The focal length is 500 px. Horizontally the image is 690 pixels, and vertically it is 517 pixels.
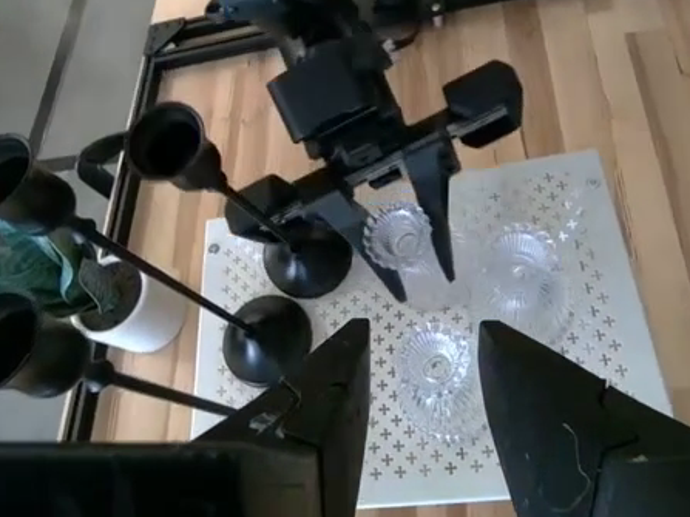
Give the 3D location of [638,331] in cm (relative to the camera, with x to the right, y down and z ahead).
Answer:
(18.5, 4.6, 30.1)

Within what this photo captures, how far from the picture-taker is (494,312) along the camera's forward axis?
328mm

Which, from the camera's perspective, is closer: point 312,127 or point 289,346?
point 312,127

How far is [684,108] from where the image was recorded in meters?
0.506

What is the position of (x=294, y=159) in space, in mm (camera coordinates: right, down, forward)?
(-63, -124, 635)

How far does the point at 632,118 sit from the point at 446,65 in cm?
22.8

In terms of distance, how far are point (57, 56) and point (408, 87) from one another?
2307 mm

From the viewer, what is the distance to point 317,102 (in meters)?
0.257

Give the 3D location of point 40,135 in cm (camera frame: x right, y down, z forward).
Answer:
(-126.6, -51.6, 216.9)

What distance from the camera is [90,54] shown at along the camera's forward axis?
89.87 inches

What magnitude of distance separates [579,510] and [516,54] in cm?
63.1

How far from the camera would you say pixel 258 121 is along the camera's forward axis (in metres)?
0.677

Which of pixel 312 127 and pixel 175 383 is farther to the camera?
pixel 175 383

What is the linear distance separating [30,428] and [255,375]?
169.6 cm

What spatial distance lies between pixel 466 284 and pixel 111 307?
0.373 metres

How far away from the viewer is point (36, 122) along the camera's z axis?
2.208 meters

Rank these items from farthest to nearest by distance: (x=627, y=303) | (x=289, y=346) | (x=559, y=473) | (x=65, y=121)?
(x=65, y=121) > (x=289, y=346) > (x=627, y=303) > (x=559, y=473)

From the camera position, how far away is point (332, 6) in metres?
0.281

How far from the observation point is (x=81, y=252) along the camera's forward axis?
0.458 metres

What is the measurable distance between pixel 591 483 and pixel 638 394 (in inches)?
10.93

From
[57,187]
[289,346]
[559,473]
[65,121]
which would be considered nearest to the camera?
[559,473]

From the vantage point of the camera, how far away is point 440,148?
0.972 ft

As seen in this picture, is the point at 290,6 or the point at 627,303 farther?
the point at 627,303
